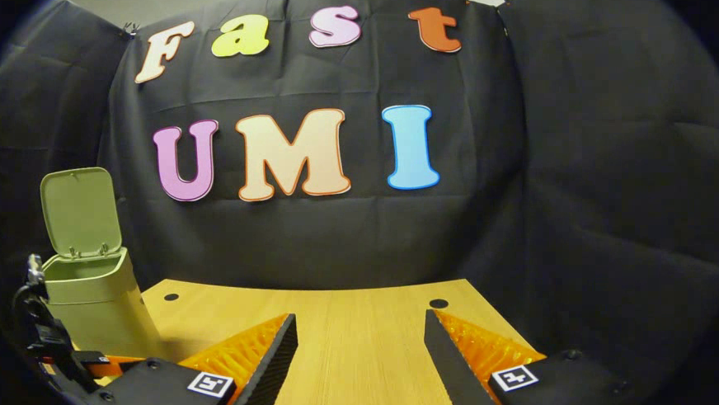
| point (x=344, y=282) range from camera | 80.8 centimeters |
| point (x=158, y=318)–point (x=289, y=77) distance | 92.4 centimeters |
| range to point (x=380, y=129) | 78.1 centimeters |
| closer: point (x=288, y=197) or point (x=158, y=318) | point (x=158, y=318) |
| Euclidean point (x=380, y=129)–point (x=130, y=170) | 98.4 centimeters |
